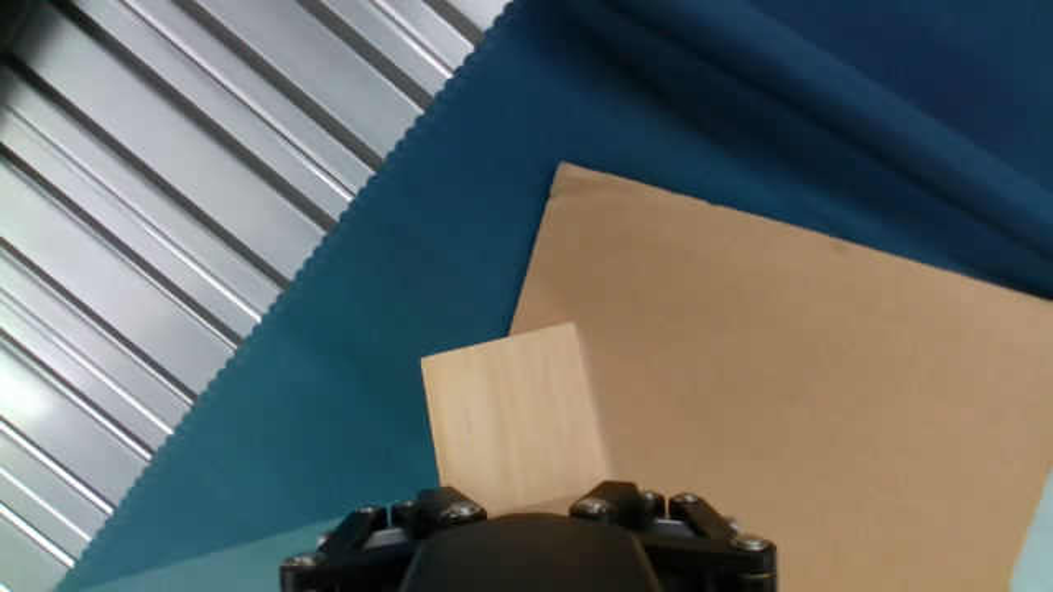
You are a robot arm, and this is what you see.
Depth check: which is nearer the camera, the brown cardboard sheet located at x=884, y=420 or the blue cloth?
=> the blue cloth
